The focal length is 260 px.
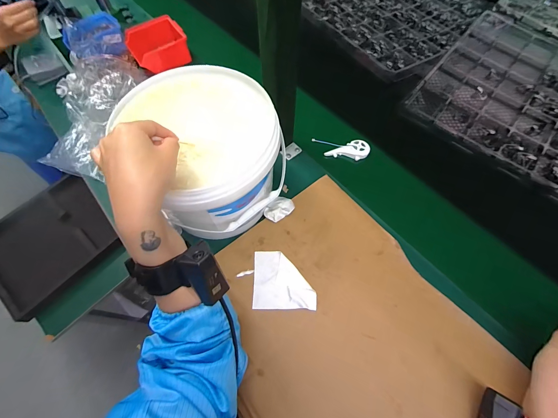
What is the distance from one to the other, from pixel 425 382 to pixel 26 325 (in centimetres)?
145.0

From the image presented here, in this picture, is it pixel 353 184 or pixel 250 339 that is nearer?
pixel 250 339

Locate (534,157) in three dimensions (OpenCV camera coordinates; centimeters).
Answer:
(53.2, -10.8, 54.8)

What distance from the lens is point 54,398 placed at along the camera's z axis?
1070 millimetres

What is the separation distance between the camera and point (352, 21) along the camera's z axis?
30.44 inches

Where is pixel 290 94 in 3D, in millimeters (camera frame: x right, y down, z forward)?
(19, -196, 448)

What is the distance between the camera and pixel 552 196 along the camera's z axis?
1.657ft

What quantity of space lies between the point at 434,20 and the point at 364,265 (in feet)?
2.672

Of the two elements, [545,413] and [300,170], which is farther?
[300,170]

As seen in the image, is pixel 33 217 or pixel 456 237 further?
pixel 33 217

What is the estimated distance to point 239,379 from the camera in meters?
0.334

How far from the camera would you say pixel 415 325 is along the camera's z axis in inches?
15.98

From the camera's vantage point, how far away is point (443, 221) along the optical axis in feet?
1.729

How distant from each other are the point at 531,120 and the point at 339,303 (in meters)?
0.616

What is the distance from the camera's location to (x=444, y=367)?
0.382m

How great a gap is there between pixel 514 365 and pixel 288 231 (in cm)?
38.0

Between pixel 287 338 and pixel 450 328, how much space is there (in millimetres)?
251

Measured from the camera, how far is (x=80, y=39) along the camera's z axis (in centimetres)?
61.6

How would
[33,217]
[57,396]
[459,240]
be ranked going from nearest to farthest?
[459,240] < [33,217] < [57,396]

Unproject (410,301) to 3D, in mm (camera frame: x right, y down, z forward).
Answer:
(209, 147, 419)

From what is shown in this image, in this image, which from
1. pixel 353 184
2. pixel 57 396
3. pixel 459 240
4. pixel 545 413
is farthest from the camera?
pixel 57 396

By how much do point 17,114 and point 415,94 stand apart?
125.1 cm

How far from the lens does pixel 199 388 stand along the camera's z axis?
28.6 cm
